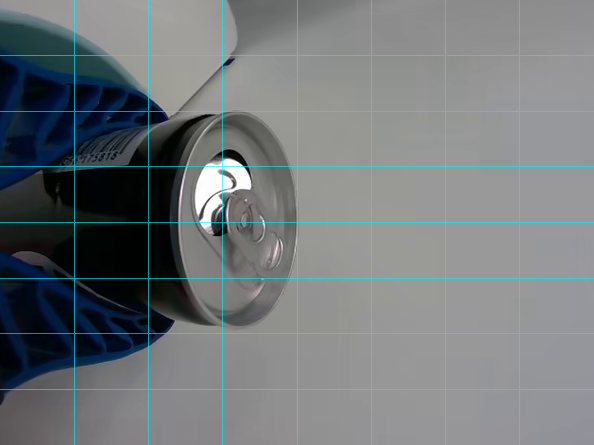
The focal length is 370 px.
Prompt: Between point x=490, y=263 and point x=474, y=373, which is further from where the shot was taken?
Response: point x=490, y=263

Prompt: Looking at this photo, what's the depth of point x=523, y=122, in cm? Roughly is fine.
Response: around 33 centimeters

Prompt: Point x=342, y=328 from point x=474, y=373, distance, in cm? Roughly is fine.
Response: around 8 centimeters

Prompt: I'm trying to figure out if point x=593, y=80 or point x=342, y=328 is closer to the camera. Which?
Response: point x=342, y=328

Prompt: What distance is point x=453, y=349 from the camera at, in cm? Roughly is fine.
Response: around 21 centimeters

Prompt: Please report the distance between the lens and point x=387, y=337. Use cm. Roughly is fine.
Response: around 23 centimeters

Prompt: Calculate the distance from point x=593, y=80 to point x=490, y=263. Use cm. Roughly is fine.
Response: around 24 centimeters

